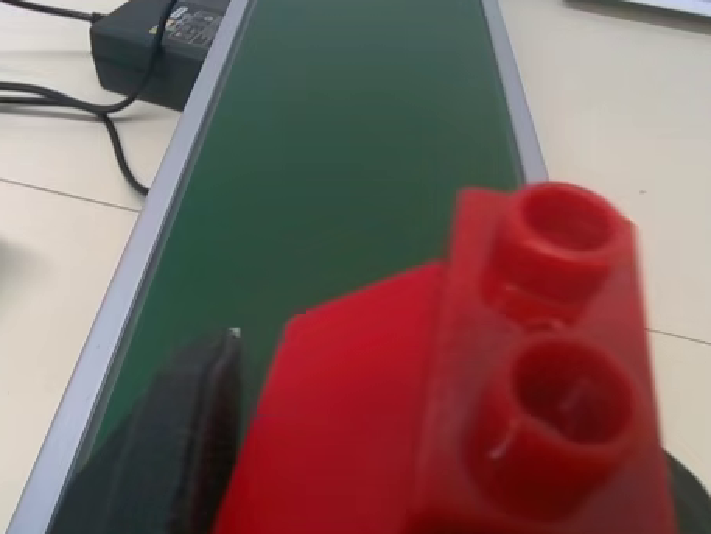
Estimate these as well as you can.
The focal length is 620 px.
**how far away is the point at (591, 226) from the camera in this shot**
66 millimeters

**Quick one: depth of the point at (8, 323)?**
201 millimeters

**Okay, the point at (22, 279) versus the point at (44, 162): which one's closer to the camera?**
the point at (22, 279)

**Say which is nearer to the lens: the point at (493, 86) or the point at (537, 206).**
the point at (537, 206)

**From where this photo was taken, how far away is the point at (371, 115)?**
182 millimeters

**Please give distance of the point at (591, 226) from the point at (22, 279).**
209 millimeters

**Please give distance of the point at (44, 162) from the point at (8, 323).**
90 millimeters

